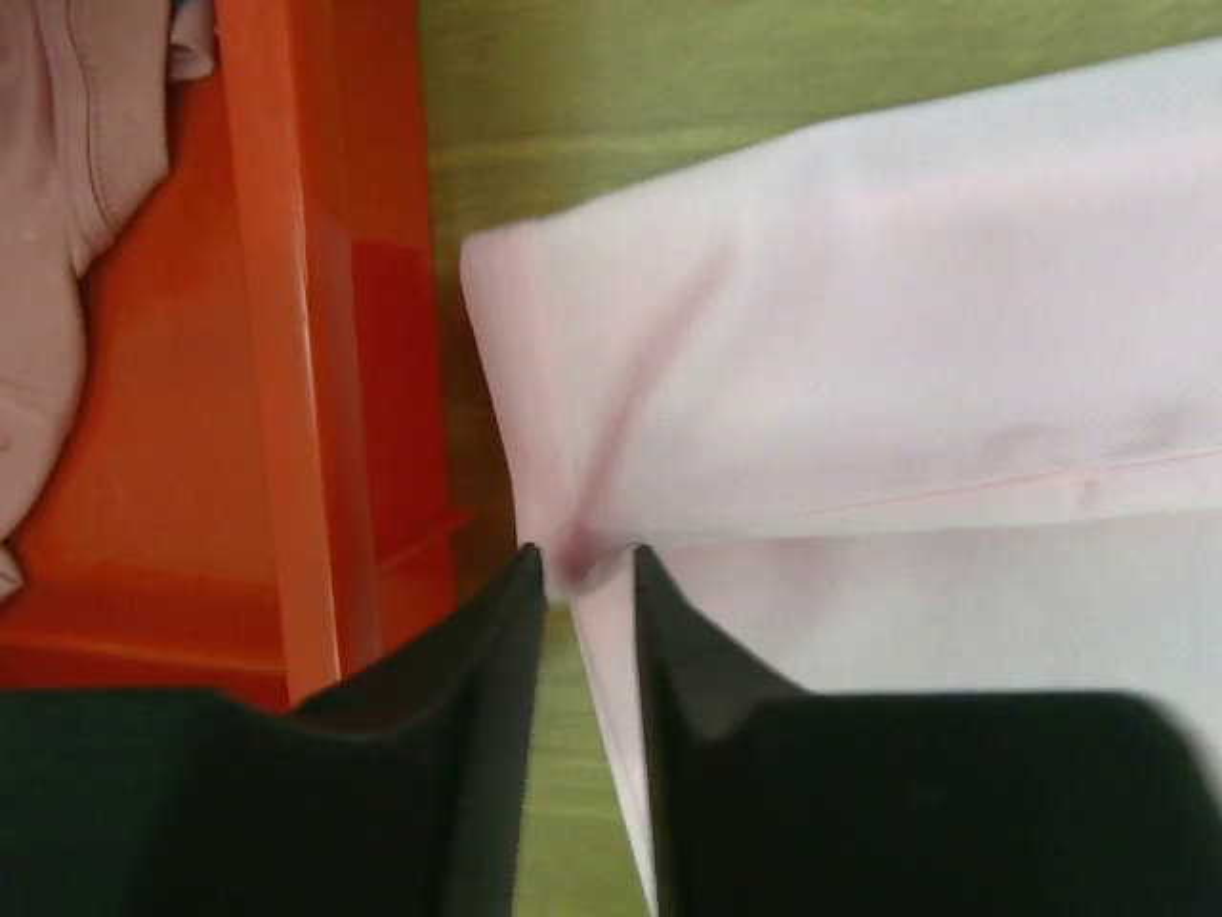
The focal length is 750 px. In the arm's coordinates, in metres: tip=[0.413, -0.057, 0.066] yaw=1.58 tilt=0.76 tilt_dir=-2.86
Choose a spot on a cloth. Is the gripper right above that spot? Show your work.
Cloth: at (884, 363)
Going straight down, the gripper lands at: (631, 518)
Offset right in the image ~ 0.059 m
Offset up in the image ~ 0.038 m
Image right, in the arm's axes = (cos(yaw), sin(yaw)) = (cos(1.58), sin(1.58)) = (-0.009, 1.000)
Image up, in the arm's axes = (-sin(yaw), cos(yaw)) = (-1.000, -0.009)
Move = offset right * image right + offset up * image up = 0.059 * (-0.009, 1.000) + 0.038 * (-1.000, -0.009) = (-0.039, 0.059) m
Target = tip + move = (0.413, -0.057) + (-0.039, 0.059) = (0.374, 0.002) m
Length of the move = sqrt((-0.039)**2 + 0.059**2) = 0.071 m
Lined up (within 0.02 m)? 0.071 >= 0.02, so no
